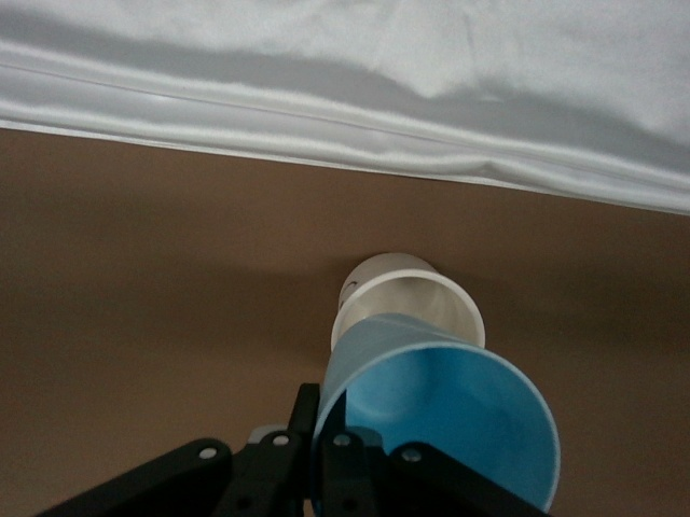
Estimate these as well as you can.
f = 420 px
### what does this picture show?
a black gripper at a blue cup with a white cup just behind it, on a brown surface with a shiny white cloth along the top.

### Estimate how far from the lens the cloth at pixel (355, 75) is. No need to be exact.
around 29 cm

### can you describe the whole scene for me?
a black gripper is at the bottom of the view, with its fingers at the rim of a light blue cup. right behind that is a white cup, and both are over a plain brown surface. a shiny white cloth stretches across the top.

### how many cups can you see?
two cups

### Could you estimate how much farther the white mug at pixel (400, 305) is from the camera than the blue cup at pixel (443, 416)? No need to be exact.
around 14 cm

